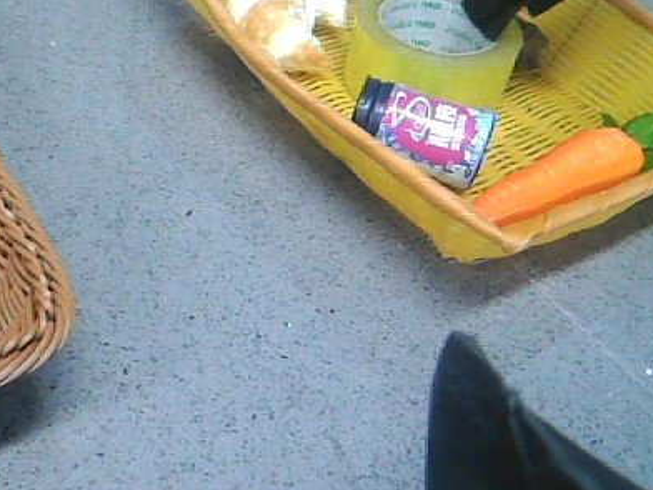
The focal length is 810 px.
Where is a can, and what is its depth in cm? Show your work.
Location: (423, 129)
Edges: (357, 113), (483, 151)
Size in the image = sqrt((483 - 357)^2 + (151 - 113)^2) = 132 px
Physical size: about 7.4 cm
Distance = focal length * physical size / size in the image = 810 * 7.4 / 132 = 45.4 cm
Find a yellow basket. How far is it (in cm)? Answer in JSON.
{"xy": [555, 224], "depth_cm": 37.7}
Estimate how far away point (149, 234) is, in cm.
44.1
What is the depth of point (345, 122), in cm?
42.9
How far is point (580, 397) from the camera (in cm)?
39.9
